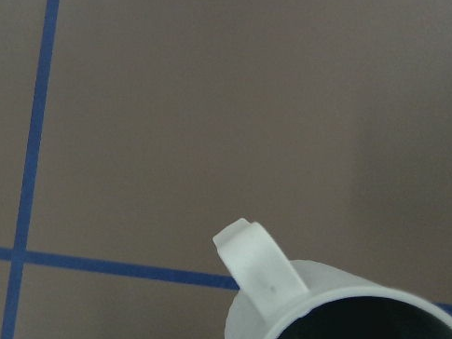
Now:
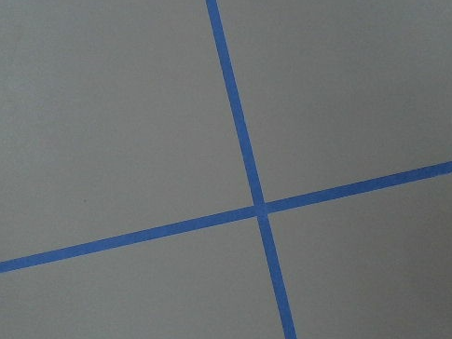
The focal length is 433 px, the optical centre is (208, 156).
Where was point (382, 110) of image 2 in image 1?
[187, 197]
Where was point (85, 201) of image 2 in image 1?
out of view
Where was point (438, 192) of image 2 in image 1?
[208, 306]
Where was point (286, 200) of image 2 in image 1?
[49, 256]
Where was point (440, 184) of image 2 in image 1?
[213, 299]
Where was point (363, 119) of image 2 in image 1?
[163, 199]
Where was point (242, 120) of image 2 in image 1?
[36, 152]
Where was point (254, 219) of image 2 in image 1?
[8, 263]
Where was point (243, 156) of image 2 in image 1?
[22, 192]
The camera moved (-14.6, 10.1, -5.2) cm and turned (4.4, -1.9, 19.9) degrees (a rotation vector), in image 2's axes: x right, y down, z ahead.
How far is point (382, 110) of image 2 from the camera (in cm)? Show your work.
Same point in image 1: (187, 197)
Lens distortion: small
With the camera's turn undone = (187, 197) rotated by (-4.4, 1.9, -19.9) degrees = (222, 232)
Disparity in x = 222 − 382 = -160 px
Pixels from centre = 222 − 208 = 14 px
Depth = (focal length × move right − pixels from centre × move ahead) ÷ disparity = (433 × (-14.6) − 14 × (-5.2)) ÷ (-160) = (-6321.8 − (-72.8)) ÷ (-160) = -6249 ÷ (-160) = 39.1 cm
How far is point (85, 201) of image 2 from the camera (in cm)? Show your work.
Same point in image 1: out of view, so can't triangulate
Depth by eye ≈ 40.7 cm
